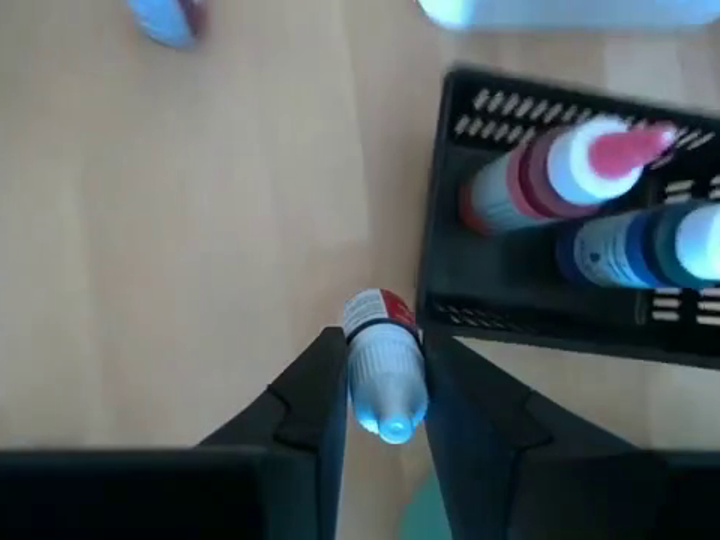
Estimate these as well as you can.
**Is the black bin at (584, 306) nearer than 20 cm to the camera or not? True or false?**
False.

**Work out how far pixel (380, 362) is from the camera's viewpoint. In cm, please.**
Depth: 9.3 cm.

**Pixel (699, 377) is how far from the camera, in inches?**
Approximately 11.0 in.

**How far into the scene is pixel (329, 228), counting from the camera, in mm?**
It's 251 mm away.

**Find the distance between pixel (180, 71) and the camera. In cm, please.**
I'd estimate 24.2 cm.

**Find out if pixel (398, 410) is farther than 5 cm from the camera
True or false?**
True.

